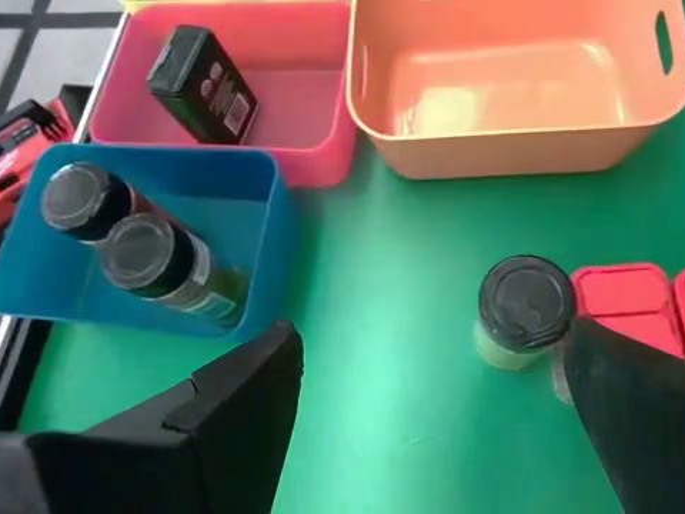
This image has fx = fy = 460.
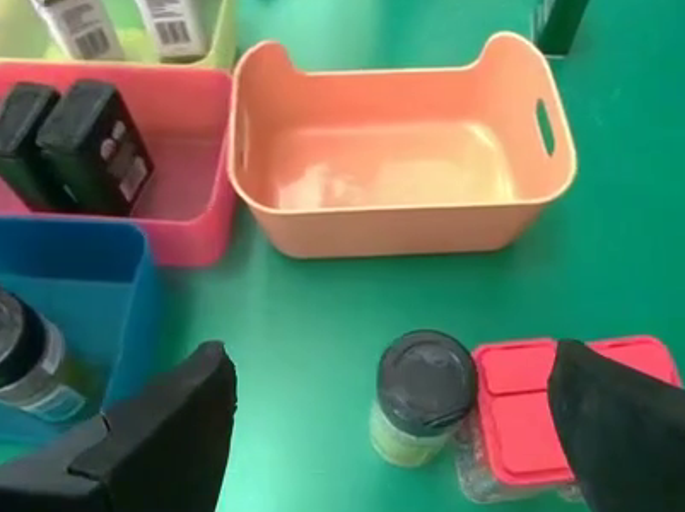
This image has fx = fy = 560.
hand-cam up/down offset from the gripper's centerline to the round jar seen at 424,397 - down by 2.9 in
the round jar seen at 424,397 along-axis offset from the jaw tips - 4.3 in
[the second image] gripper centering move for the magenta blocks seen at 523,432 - right by 2.9 in / down by 3.9 in
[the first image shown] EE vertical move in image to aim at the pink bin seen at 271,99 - up
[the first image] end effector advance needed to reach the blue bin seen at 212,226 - 10.4 in
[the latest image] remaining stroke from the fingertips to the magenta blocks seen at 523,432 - 4.7 in
